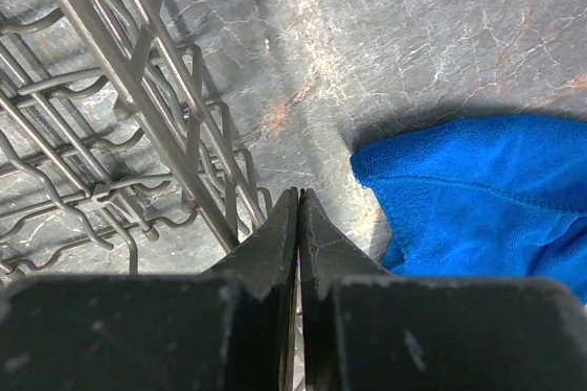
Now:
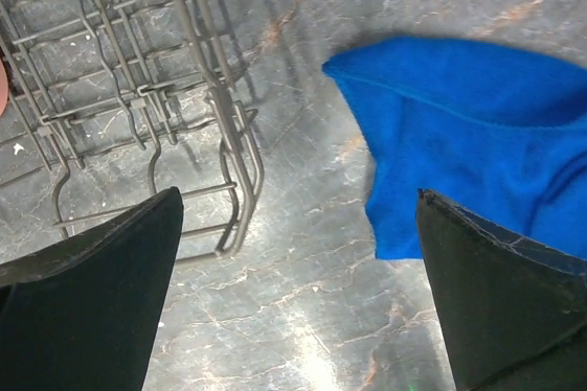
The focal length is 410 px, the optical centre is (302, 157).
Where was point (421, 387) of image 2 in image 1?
hidden
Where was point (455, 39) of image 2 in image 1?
[509, 111]
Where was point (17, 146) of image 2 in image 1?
out of view
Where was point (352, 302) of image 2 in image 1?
hidden
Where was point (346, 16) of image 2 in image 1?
[383, 91]
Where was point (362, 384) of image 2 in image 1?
hidden
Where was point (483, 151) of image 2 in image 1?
[512, 219]
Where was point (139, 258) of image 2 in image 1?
on the gripper
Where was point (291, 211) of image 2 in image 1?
hidden
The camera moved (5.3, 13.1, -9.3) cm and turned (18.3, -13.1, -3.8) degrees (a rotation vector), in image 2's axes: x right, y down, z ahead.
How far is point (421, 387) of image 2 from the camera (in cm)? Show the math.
In image 1: hidden, so can't triangulate
Depth ≈ 39.7 cm
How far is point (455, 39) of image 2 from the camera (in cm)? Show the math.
In image 1: (509, 111)
Lens distortion: small
With the camera's turn undone = (509, 111) rotated by (-18.3, 13.1, 3.8) degrees = (651, 268)
Parallax in y = 268 − 39 = 229 px
Pixels from centre = 268 − 157 = 111 px
Depth = (focal length × move down − pixels from centre × move ahead) / parallax = (410 × 13.1 − 111 × (-9.3)) / 229 = (5371 − (-1032.3)) / 229 = 6403.3 / 229 = 28.0 cm
